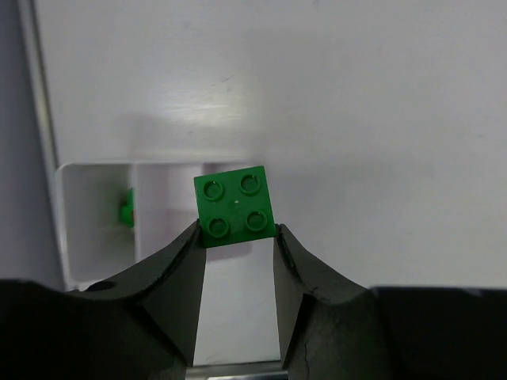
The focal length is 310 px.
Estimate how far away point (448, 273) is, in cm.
39.8
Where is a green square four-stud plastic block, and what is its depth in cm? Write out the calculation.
Position in the image: (235, 206)
Endpoints: (198, 213), (269, 200)
Size in pixels = √((269 − 198)² + (213 − 200)²) = 72 px
True size ≈ 3.1 cm
Depth = focal length × true size / size in pixels = 310 × 3.1 / 72 = 13.3 cm
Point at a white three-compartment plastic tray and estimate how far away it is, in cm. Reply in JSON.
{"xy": [87, 245], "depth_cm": 28.0}
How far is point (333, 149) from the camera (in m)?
0.364
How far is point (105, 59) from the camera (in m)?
0.334
